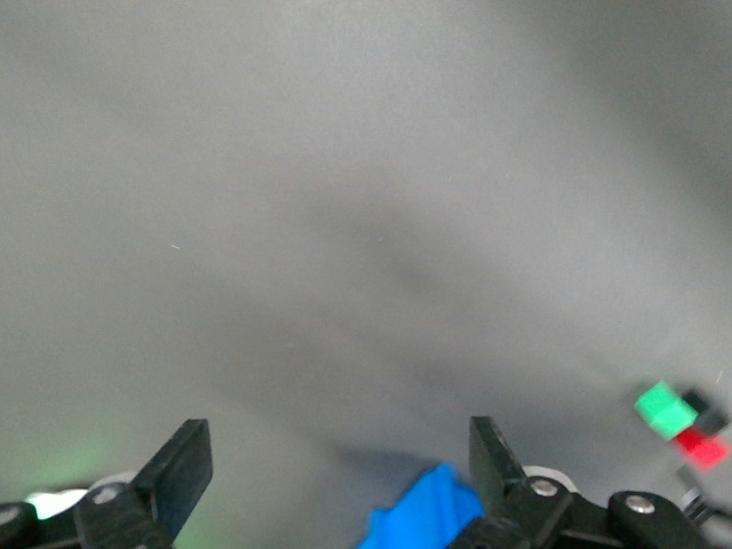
Range to the surface at (x=176, y=445)? 5.1 inches
What distance is the green cube at (x=662, y=408) from the camera at? 19.0 inches
What's the spatial distance between the red cube at (x=700, y=448) and the green cube at (x=662, y=408)? 2.9 inches
Guess how far the surface at (x=17, y=443) is from the lens. 22.5 inches
Can you tell how far the surface at (x=630, y=342) is from the camera? 19.0 inches
